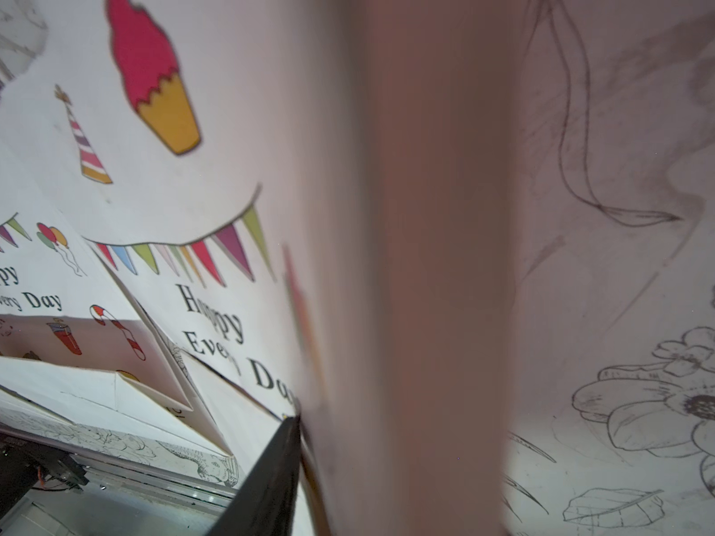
Looking at this photo, would you say the surface at (x=566, y=517) is nearer to the camera than the surface at (x=669, y=306)?
no

Give an estimate of the distance between the surface at (x=81, y=213) and the surface at (x=669, y=306).
about 24.7 centimeters

The surface at (x=461, y=444) is how far from the camera?
about 16.9 centimeters

How far do you reckon the surface at (x=34, y=57) is from the surface at (x=461, y=444)?
about 25.6 centimeters

am i right that the surface at (x=34, y=57) is further from camera than the surface at (x=485, y=480)
no

Looking at this photo, what's the depth of the surface at (x=61, y=254)?
about 17.3 centimeters

What's the z-distance of the surface at (x=81, y=213) from the camera?
about 14.3 centimeters

